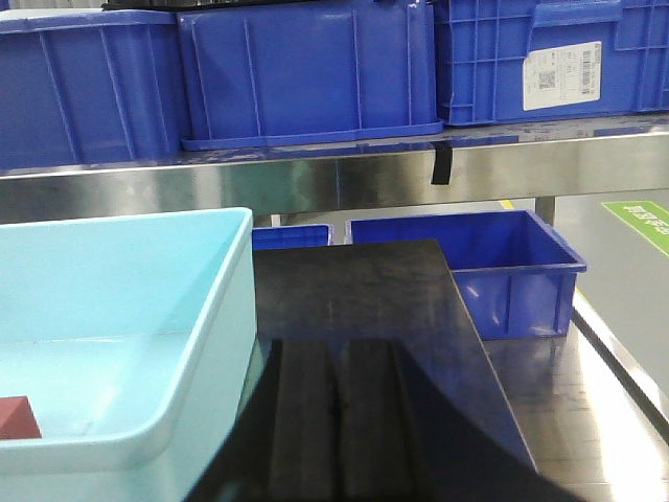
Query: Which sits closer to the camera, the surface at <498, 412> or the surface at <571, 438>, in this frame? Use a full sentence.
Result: Checking the surface at <498, 412> against the surface at <571, 438>, the one with less depth is the surface at <498, 412>.
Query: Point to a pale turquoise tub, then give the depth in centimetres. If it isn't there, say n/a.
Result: <125, 443>, 18.3 centimetres
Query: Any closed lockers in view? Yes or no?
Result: No
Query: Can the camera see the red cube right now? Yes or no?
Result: Yes
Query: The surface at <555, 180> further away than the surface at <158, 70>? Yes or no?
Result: No
